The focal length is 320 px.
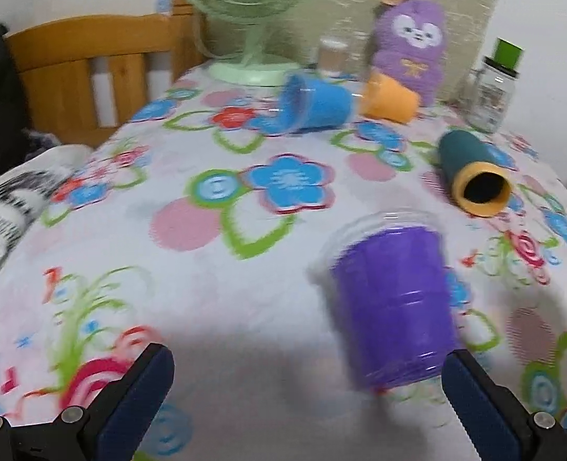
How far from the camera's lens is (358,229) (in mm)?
261

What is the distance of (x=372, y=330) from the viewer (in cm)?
14.8

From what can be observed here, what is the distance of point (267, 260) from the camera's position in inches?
8.94

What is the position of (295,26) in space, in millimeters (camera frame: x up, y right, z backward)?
(416, 17, -565)

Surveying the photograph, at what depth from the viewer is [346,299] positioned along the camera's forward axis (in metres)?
0.165

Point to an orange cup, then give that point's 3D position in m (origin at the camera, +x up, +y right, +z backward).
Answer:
[389, 99], at (0.185, 0.144, -0.409)

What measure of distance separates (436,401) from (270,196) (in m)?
0.207

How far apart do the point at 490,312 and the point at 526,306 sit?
0.162 feet

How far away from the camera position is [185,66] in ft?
1.960

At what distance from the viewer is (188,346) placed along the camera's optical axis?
173 millimetres

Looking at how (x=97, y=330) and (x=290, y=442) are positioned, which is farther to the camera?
(x=97, y=330)

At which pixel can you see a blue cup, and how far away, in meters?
[315, 104], 0.341 meters

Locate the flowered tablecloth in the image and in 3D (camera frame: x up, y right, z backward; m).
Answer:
(208, 276), at (-0.030, -0.051, -0.212)

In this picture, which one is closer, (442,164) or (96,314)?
(96,314)

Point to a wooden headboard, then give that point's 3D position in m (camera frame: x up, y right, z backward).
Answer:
(92,70), at (0.400, -0.476, -0.627)

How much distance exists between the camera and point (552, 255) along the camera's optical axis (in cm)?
27.2

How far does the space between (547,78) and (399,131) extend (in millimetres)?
518

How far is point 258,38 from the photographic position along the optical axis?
0.496 metres

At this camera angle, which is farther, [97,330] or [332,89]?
[332,89]

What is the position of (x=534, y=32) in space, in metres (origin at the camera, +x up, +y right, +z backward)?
(0.460, 0.541, -0.451)

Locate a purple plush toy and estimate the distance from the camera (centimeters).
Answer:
(410, 47), 47.9 centimeters

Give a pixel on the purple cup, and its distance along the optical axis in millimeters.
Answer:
[394, 304], 143 millimeters

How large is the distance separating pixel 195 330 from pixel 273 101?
36.4 cm
